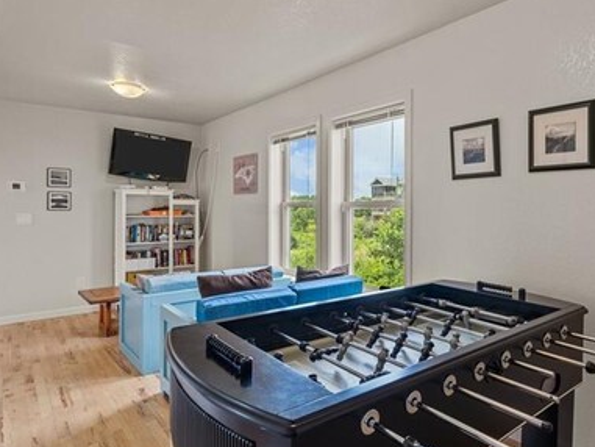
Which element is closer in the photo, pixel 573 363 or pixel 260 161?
pixel 573 363

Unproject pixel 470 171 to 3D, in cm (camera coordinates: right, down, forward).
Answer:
(102, -31, 241)

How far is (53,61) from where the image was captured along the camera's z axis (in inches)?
144

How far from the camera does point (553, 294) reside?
203cm

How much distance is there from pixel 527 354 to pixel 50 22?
10.4 feet

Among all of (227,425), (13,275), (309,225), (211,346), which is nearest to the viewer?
(227,425)

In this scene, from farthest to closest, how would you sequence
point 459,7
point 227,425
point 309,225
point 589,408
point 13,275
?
1. point 13,275
2. point 309,225
3. point 459,7
4. point 589,408
5. point 227,425

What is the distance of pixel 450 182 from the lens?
2552 mm

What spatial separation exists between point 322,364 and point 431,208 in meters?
1.56

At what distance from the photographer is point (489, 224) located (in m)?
2.33

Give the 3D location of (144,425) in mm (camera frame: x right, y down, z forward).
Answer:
(-852, 1163, 2676)

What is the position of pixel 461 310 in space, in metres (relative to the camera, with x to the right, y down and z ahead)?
(0.73, 0.38, 1.83)

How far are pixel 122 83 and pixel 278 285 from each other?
2143 millimetres

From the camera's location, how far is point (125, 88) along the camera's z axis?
3845 millimetres

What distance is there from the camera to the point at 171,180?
5.85 meters

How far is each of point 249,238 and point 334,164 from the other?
1666 millimetres

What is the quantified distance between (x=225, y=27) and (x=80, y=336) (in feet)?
10.8

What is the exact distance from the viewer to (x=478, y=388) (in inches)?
46.8

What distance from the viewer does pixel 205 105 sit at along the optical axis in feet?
16.1

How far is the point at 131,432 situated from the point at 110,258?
3.37 meters

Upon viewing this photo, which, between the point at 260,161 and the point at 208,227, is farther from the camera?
the point at 208,227

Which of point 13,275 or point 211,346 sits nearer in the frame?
point 211,346

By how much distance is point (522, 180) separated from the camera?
7.10 feet
